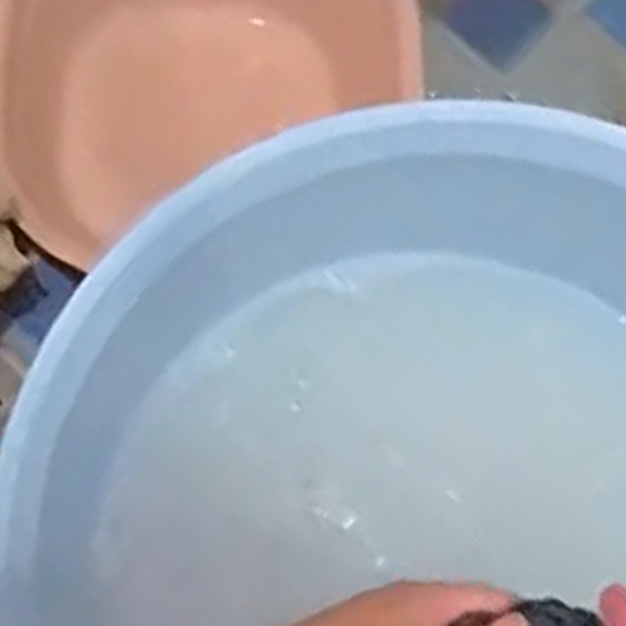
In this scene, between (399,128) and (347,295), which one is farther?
(347,295)

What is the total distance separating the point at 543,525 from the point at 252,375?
0.515 ft

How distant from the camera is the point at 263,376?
594mm

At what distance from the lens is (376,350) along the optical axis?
609 mm

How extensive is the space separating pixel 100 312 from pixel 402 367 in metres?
0.176

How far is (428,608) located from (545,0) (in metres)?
0.646

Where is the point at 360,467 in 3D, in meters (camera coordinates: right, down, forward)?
(0.023, 0.076, 0.591)

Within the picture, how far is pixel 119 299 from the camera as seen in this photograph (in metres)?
0.506

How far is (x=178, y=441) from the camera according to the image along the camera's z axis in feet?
1.895

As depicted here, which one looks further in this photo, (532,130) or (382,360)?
(382,360)

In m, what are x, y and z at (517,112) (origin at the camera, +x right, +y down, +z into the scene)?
(0.090, -0.089, 0.547)

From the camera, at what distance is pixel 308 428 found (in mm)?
592

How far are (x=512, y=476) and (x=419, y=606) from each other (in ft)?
0.682

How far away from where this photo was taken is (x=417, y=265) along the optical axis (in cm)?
62.6

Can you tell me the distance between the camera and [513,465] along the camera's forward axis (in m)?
0.600

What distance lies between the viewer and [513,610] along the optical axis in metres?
0.410

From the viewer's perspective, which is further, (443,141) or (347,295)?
(347,295)

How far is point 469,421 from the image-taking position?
1.990 feet

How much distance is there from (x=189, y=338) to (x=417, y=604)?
0.229m

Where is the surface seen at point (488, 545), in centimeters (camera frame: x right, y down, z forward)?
(8.3, 11.1, 58.2)

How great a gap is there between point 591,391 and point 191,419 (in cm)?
20.1
